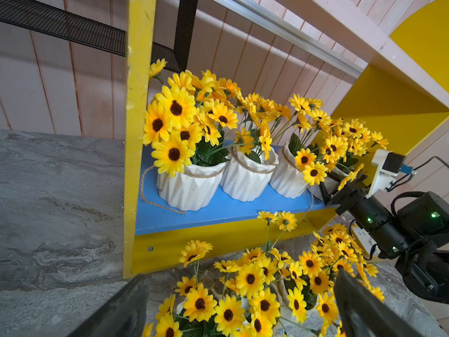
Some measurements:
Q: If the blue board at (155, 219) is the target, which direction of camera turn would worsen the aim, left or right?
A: right
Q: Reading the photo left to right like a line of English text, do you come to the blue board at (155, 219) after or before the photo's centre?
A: before
